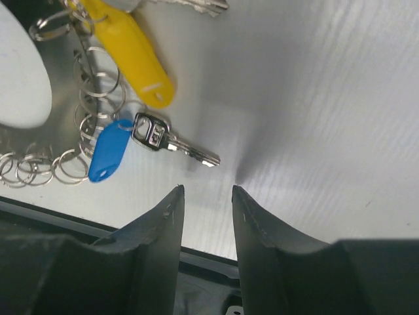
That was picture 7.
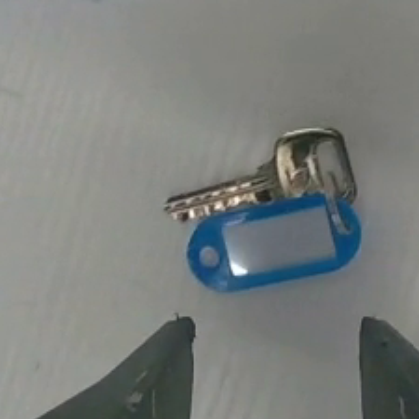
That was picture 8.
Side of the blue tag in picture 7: left.
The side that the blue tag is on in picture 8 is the right.
